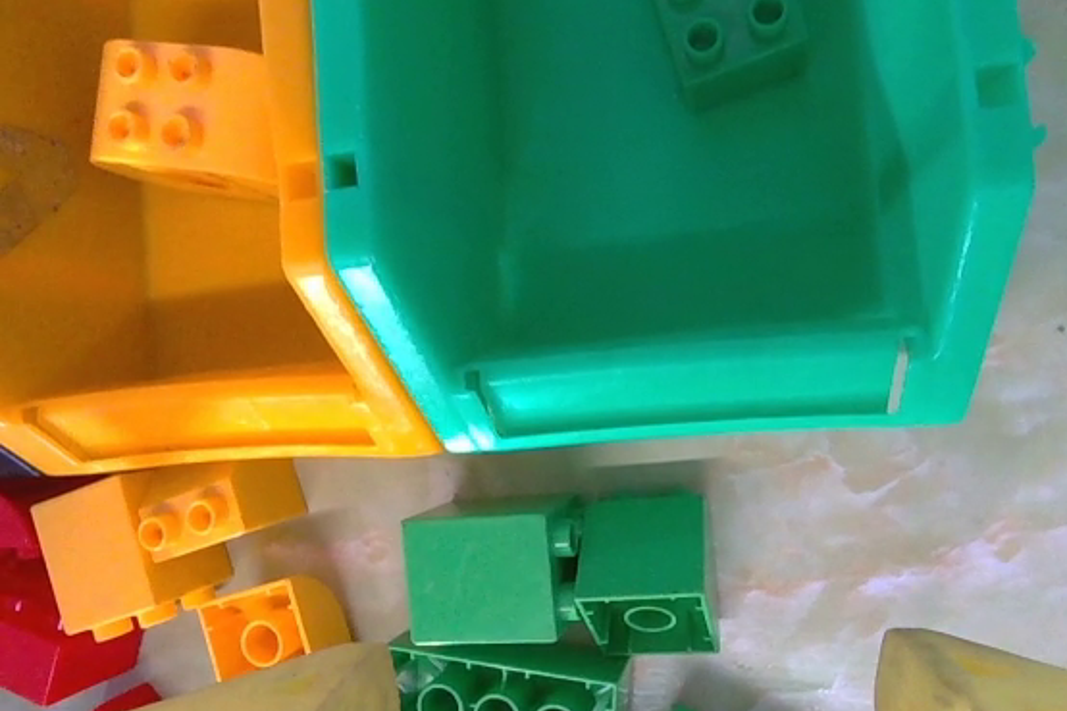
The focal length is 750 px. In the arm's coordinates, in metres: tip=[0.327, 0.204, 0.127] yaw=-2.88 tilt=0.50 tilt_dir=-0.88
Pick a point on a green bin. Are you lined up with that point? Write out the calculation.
Green bin: at (963, 207)
Where the gripper would land: (727, 519)
Offset right in the picture ≈ 0.048 m
Offset up in the picture ≈ 0.064 m
Picture right, in the arm's axes = (cos(yaw), sin(yaw)) = (cos(-2.88), sin(-2.88)) = (-0.966, -0.259)
Picture up, in the arm's axes = (-sin(yaw), cos(yaw)) = (0.259, -0.966)
Move = offset right × picture right + offset up × picture up = 0.048 × (-0.966, -0.259) + 0.064 × (0.259, -0.966) = (-0.030, -0.074) m
New position = tip + move = (0.327, 0.204) + (-0.030, -0.074) = (0.297, 0.130) m
Length of the move = √((-0.030)² + (-0.074)²) = 0.080 m
Lined up (within 0.02 m)? 0.080 ≥ 0.02, so no
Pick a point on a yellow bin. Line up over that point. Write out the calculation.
Yellow bin: at (289, 207)
Where the gripper would land: (727, 519)
Offset right in the picture ≈ -0.071 m
Offset up in the picture ≈ 0.072 m
Picture right, in the arm's axes = (cos(yaw), sin(yaw)) = (cos(-2.88), sin(-2.88)) = (-0.966, -0.259)
Picture up, in the arm's axes = (-sin(yaw), cos(yaw)) = (0.259, -0.966)
Move = offset right × picture right + offset up × picture up = -0.071 × (-0.966, -0.259) + 0.072 × (0.259, -0.966) = (0.087, -0.051) m
New position = tip + move = (0.327, 0.204) + (0.087, -0.051) = (0.414, 0.153) m
Length of the move = √(0.087² + (-0.051)²) = 0.101 m
Lined up before the move (within 0.02 m)? 0.101 ≥ 0.02, so no
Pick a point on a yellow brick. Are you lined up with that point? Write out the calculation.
Yellow brick: at (176, 120)
Where the gripper would land: (727, 519)
Offset right in the picture ≈ -0.126 m
Offset up in the picture ≈ 0.105 m
Picture right, in the arm's axes = (cos(yaw), sin(yaw)) = (cos(-2.88), sin(-2.88)) = (-0.966, -0.259)
Picture up, in the arm's axes = (-sin(yaw), cos(yaw)) = (0.259, -0.966)
Move = offset right × picture right + offset up × picture up = -0.126 × (-0.966, -0.259) + 0.105 × (0.259, -0.966) = (0.149, -0.069) m
New position = tip + move = (0.327, 0.204) + (0.149, -0.069) = (0.476, 0.135) m
Length of the move = √(0.149² + (-0.069)²) = 0.164 m
Lined up (within 0.02 m)? 0.164 ≥ 0.02, so no
